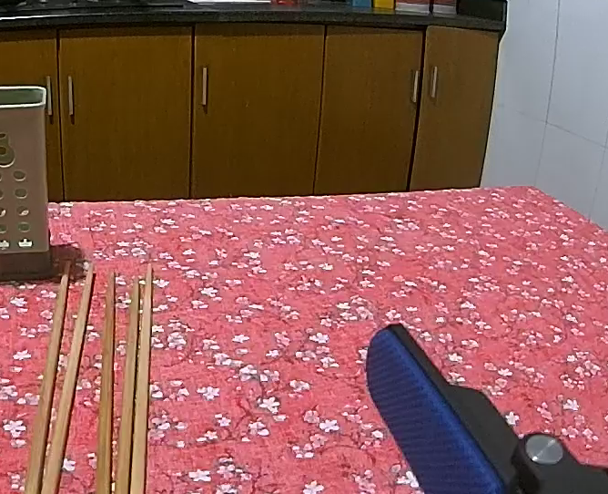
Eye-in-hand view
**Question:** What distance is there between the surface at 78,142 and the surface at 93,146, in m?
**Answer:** 0.04

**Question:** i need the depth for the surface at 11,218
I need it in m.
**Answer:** 0.38

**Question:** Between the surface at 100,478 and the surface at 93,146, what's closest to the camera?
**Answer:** surface at 100,478

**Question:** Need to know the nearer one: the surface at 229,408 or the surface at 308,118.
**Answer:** surface at 229,408

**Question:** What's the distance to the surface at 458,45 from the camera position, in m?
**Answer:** 1.85

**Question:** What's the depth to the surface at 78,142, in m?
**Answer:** 1.45

